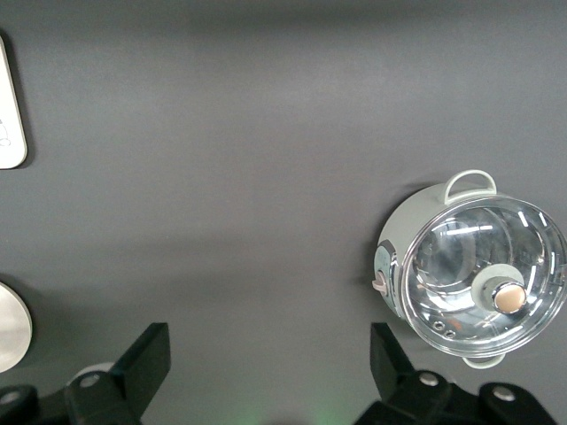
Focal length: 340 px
- please estimate depth for the spot at (268, 251)
[inches] Leave out the unit.
= 23.7
- quick q: the spot at (0, 266) under 19 in from the cam?
= no
- Looking at this photo, what's the depth of the spot at (247, 214) in inches? Leave out the unit.
= 23.1
- Identify the one closer to the camera: the spot at (398, 231) or the spot at (504, 284).
= spot at (504, 284)
- Straight-line distance, the spot at (531, 122) to the spot at (353, 282) in inches? Leave out the unit.
= 15.7
